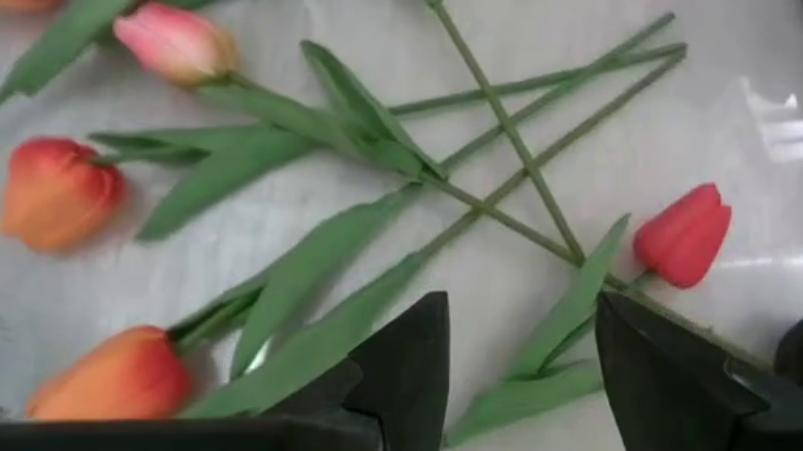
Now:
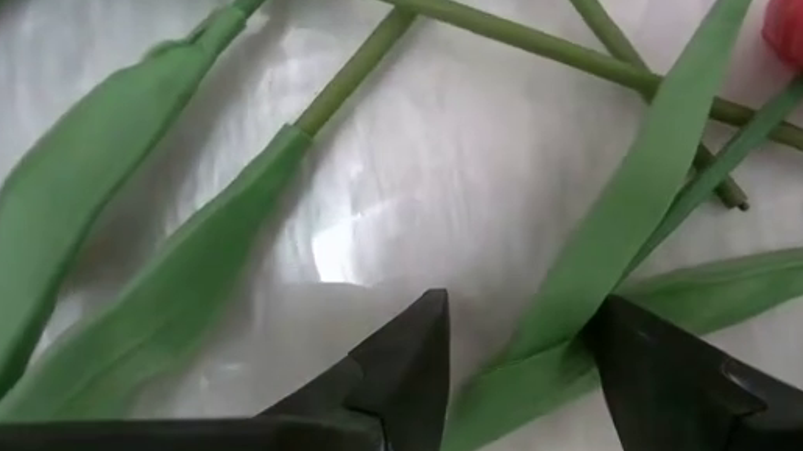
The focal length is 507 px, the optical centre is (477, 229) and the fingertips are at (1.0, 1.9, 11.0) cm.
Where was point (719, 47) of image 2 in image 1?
[610, 248]
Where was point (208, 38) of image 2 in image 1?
[384, 205]
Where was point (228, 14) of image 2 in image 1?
[394, 196]
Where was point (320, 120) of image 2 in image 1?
[430, 257]
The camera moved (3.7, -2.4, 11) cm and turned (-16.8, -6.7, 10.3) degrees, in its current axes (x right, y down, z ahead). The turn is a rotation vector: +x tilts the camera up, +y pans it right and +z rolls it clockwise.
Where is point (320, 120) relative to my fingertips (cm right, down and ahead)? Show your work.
In image 1: (430, 257)
Lens distortion: small
Corrected for the turn = (430, 257) rotated by (16.8, 6.7, -10.3) degrees = (481, 110)
Shift in x = 481 − 320 = 161 px
Pixels from centre = 481 − 477 = 4 px
Depth = (focal length × move right − pixels from centre × move ahead) / shift = (507 × 3.7 − 4 × 11) / 161 = (1875.9 − 44) / 161 = 1831.9 / 161 = 11.4 cm
Right of the camera = (x − centre x) × depth / focal length = (320 − 477) × 11.4 / 507 = -3.5 cm
Down from the camera = (y − centre y) × depth / focal length = (120 − 229) × 11.4 / 507 = -2.5 cm
From the fingertips = (right, down, depth) − fingertips = (-3.5, -2.5, 11.4) − (1.0, 1.9, 11.0) = (-4.5, -4.4, 0.4) cm
Between the fingers? no
